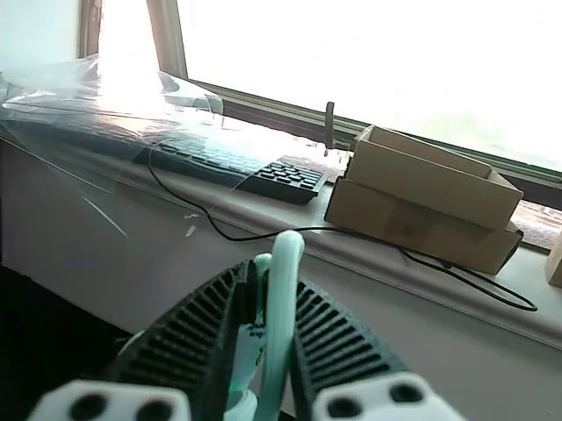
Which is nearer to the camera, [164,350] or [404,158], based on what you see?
[164,350]

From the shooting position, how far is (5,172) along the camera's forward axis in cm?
62.2

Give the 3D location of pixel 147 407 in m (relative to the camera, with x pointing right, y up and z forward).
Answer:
(-0.026, -0.036, 0.072)

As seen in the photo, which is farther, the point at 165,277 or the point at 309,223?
the point at 165,277

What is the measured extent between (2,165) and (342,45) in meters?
0.596

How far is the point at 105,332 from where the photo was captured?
58.8 cm

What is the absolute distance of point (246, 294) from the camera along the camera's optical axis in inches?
4.88

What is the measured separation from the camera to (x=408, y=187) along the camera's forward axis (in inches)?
14.67

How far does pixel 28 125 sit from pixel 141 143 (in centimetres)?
13.8

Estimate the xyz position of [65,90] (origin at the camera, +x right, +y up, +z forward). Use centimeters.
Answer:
(-29.7, 15.9, 52.5)

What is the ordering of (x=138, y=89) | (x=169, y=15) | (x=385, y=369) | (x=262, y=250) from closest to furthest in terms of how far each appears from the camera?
1. (x=385, y=369)
2. (x=262, y=250)
3. (x=138, y=89)
4. (x=169, y=15)

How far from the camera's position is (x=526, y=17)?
0.579 metres

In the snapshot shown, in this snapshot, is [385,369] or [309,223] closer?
[385,369]

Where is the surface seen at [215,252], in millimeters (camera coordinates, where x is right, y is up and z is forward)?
(-93, -52, 492)

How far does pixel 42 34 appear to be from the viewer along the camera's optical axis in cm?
61.3

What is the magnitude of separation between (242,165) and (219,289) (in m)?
0.357

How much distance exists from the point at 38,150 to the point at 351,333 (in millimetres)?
476

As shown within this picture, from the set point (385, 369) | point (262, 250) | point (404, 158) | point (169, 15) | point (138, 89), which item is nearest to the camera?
point (385, 369)

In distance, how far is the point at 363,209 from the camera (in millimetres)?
391

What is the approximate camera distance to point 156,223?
0.517 metres

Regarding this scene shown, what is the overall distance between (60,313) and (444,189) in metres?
0.575

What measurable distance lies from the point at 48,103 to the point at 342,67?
48.6cm

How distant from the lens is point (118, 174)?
457mm
